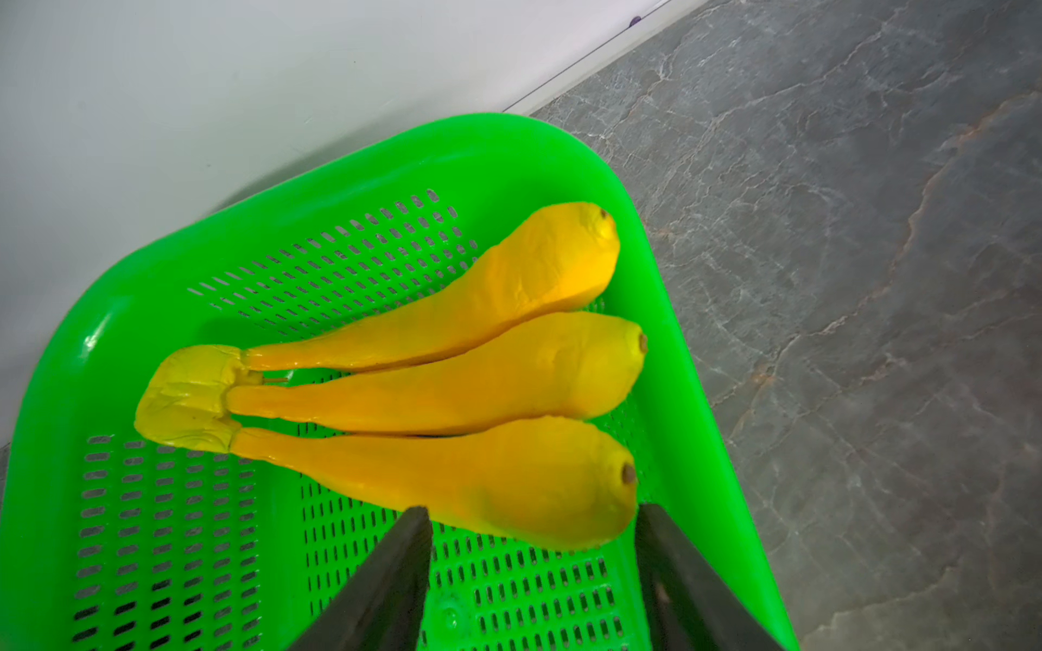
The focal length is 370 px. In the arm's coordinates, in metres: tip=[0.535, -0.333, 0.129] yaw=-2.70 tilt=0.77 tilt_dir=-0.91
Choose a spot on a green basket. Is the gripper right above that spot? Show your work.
Green basket: at (508, 147)
Spot straight below the gripper: (526, 527)
Error right in the image ≈ -0.007 m
Error up in the image ≈ 0.114 m
Image right, in the arm's axes = (cos(yaw), sin(yaw)) = (cos(-2.70), sin(-2.70)) = (-0.904, -0.427)
Image up, in the arm's axes = (-sin(yaw), cos(yaw)) = (0.427, -0.904)
Move = error right · image right + error up · image up = -0.007 · (-0.904, -0.427) + 0.114 · (0.427, -0.904) = (0.055, -0.100) m
New position = tip + move = (0.535, -0.333) + (0.055, -0.100) = (0.590, -0.433) m
Length of the move = √(0.055² + (-0.100)²) = 0.114 m
Lined up (within 0.02 m)? 0.114 ≥ 0.02, so no
